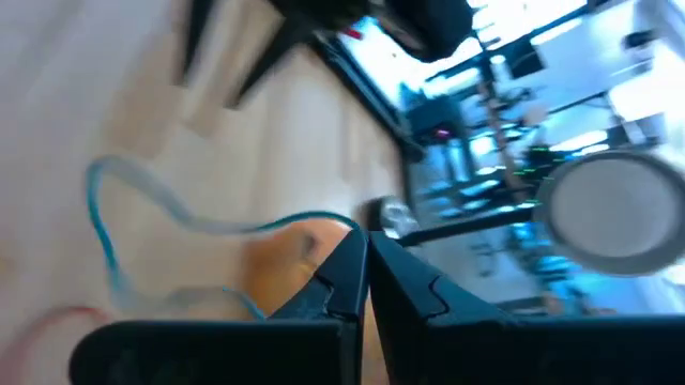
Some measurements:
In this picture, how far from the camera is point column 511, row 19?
Looks like 363.0 centimetres.
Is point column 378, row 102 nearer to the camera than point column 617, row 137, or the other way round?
That's point column 378, row 102.
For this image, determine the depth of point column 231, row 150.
Close to 33.4 centimetres.
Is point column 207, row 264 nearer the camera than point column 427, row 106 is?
yes
